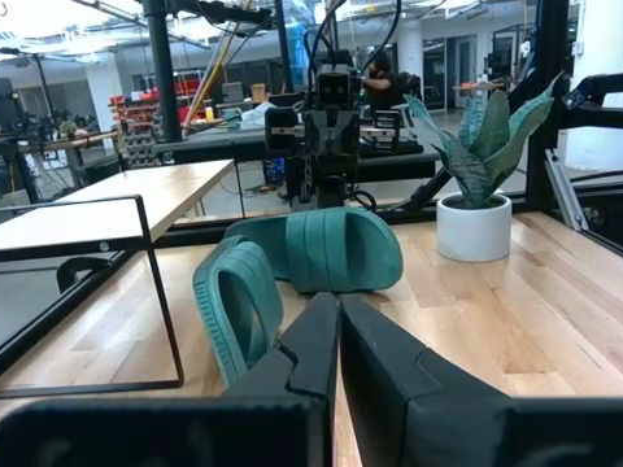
relative depth the point at column 349, row 73 wrt the point at column 72, row 439	19.7 in
the white pot at column 475, row 225 camera distance	20.9 in
measured distance the point at column 495, row 167 to the white pot at column 475, row 225	3.0 in
additional distance the point at column 495, row 167 beyond the point at column 240, row 323	7.2 in
